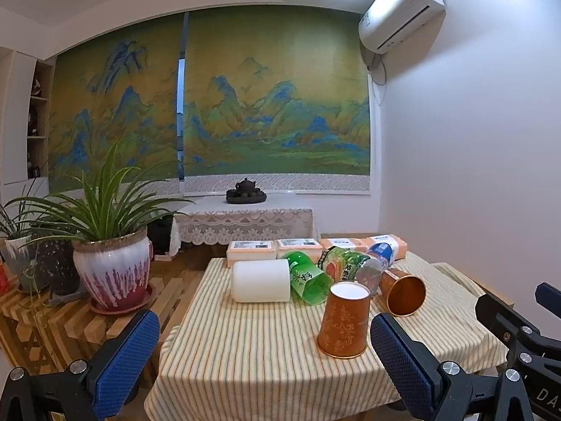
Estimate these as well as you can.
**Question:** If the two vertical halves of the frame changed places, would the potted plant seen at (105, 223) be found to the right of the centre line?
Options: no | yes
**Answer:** yes

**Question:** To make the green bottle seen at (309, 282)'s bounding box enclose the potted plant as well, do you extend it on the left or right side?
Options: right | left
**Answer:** left

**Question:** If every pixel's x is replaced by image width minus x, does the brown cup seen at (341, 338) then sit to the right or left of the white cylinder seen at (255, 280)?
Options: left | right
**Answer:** left

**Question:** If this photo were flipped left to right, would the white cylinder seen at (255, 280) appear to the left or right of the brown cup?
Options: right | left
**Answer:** right

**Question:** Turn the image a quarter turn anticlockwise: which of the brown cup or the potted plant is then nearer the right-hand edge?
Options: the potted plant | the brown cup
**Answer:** the brown cup

